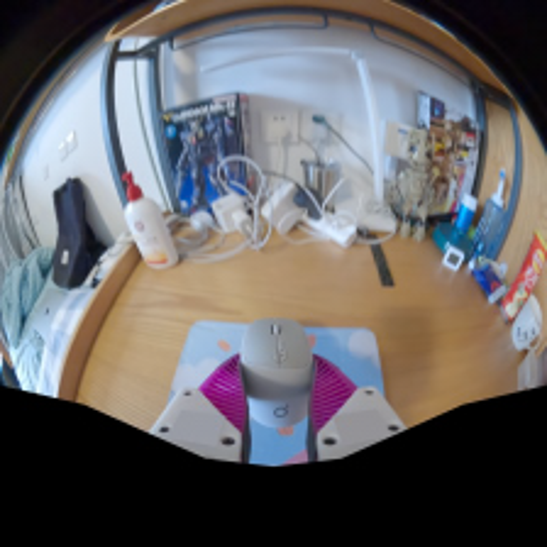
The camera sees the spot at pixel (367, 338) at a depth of 257 mm.
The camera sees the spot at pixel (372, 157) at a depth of 420 mm.
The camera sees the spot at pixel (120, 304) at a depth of 327 mm.
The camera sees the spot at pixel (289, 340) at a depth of 139 mm.
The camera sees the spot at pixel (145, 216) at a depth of 304 mm.
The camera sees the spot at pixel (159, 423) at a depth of 63 mm.
